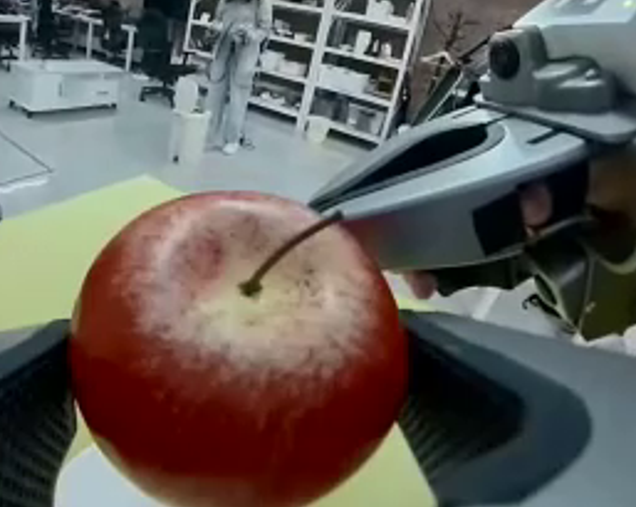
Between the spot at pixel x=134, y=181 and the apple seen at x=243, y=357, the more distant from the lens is the spot at pixel x=134, y=181.
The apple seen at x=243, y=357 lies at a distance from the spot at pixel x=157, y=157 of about 9.3 ft.
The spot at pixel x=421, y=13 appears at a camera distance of 11.4 ft.
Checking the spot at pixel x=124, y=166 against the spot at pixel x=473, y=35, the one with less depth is the spot at pixel x=124, y=166.
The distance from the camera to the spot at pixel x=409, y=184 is 0.5 ft.
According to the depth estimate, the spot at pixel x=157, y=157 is 8.3 ft from the camera.
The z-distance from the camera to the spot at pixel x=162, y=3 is 13.0 ft.
